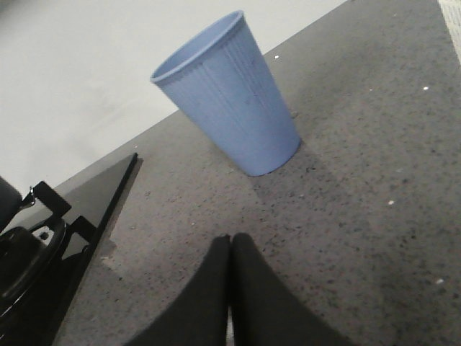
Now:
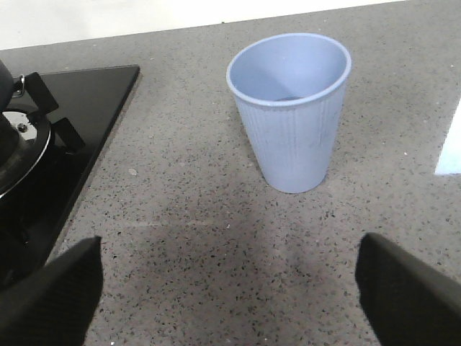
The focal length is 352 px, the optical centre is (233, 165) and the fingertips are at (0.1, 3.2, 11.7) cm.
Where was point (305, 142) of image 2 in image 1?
[239, 100]
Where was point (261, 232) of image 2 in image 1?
[248, 215]
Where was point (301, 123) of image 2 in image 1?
[219, 77]
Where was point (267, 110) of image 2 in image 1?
[181, 78]
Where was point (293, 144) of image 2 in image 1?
[228, 106]
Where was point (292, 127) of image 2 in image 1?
[214, 86]
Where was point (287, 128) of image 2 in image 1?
[211, 89]
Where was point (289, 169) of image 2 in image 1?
[247, 139]
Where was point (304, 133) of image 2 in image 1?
[231, 89]
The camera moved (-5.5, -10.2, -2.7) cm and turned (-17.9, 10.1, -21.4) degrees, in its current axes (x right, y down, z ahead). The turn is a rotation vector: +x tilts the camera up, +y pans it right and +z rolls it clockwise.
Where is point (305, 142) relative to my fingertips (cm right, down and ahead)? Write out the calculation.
Same point in image 1: (239, 100)
Lens distortion: small
Without the rotation = (239, 100) rotated by (17.9, -10.1, 21.4) degrees = (223, -28)
Disparity in y = -28 - 142 = -170 px
Pixels from centre = -28 - 165 = -193 px
Depth = (focal length * move down - pixels from centre * move ahead) / disparity = (352 * (-10.2) - (-193) * (-2.7)) / (-170) = (-3590.4 - 521.1) / (-170) = -4111.5 / (-170) = 24.2 cm
Right of the camera = (x - centre x) * depth / focal length = (305 - 233) * 24.2 / 352 = 4.9 cm
Down from the camera = (y - centre y) * depth / focal length = (142 - 165) * 24.2 / 352 = -1.6 cm
Offset = (right, down, depth) - fingertips = (4.9, -1.6, 24.2) - (0.1, 3.2, 11.7) = (4.8, -4.8, 12.5) cm
Is that point where the fingertips would close? no
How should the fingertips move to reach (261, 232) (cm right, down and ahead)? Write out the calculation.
Same point in image 1: (248, 215)
Lens distortion: small
Without the rotation = (248, 215) rotated by (17.9, -10.1, 21.4) degrees = (188, 97)
Disparity in y = 97 - 232 = -135 px
Pixels from centre = 97 - 165 = -68 px
Depth = (focal length * move down - pixels from centre * move ahead) / disparity = (352 * (-10.2) - (-68) * (-2.7)) / (-135) = (-3590.4 - 183.6) / (-135) = -3774 / (-135) = 28.0 cm
Right of the camera = (x - centre x) * depth / focal length = (261 - 233) * 28.0 / 352 = 2.2 cm
Down from the camera = (y - centre y) * depth / focal length = (232 - 165) * 28.0 / 352 = 5.3 cm
Offset = (right, down, depth) - fingertips = (2.2, 5.3, 28.0) - (0.1, 3.2, 11.7) = (2.1, 2.1, 16.3) cm
Is that point where the fingertips would close? no
